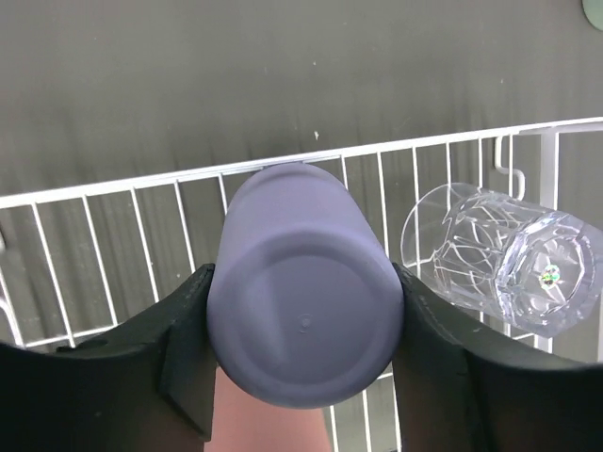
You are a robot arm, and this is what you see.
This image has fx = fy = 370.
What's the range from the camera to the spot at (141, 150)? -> 25.4 cm.
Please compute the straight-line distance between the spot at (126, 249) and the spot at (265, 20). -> 19.0 cm.
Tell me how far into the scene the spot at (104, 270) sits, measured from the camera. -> 26.2 cm.
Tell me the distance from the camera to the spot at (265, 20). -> 25.7 cm.
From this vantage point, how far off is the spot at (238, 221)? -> 13.2 cm.
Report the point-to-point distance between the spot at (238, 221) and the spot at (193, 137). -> 15.3 cm.
